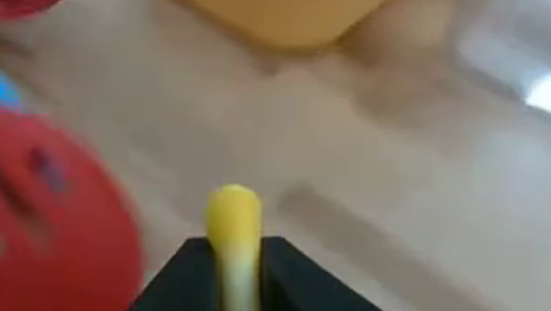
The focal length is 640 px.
From the lens, the surface at column 59, row 270 is about 19.9 centimetres away.
Along the camera's viewing axis, the surface at column 434, row 167 is 27.3 centimetres out.
The camera is separated from the surface at column 391, row 251 by 24.9 centimetres.
The surface at column 350, row 30 lies at roughly 31.8 centimetres from the camera.
The z-distance from the camera to the surface at column 167, row 218 is 24.9 centimetres.
Going straight from the surface at column 391, row 251 to the surface at column 434, row 167 covers 4.5 centimetres.
Relative to the camera, the surface at column 12, row 75 sits at a depth of 28.6 centimetres.
